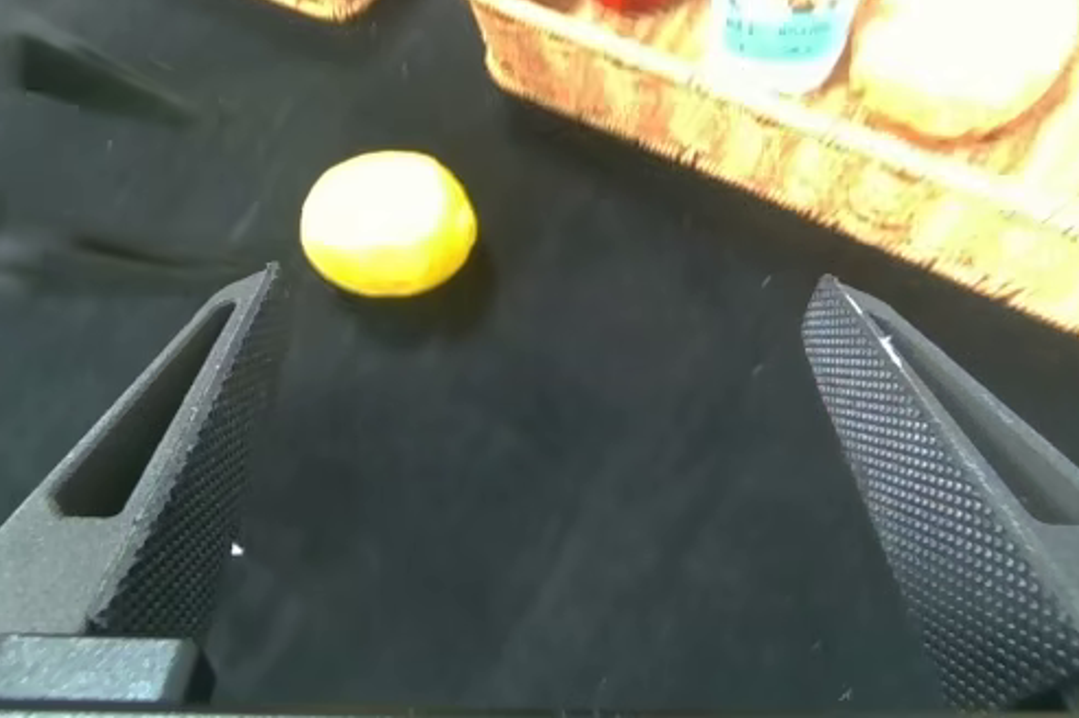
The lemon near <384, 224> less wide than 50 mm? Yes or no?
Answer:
No
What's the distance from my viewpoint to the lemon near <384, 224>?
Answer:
31.1 cm
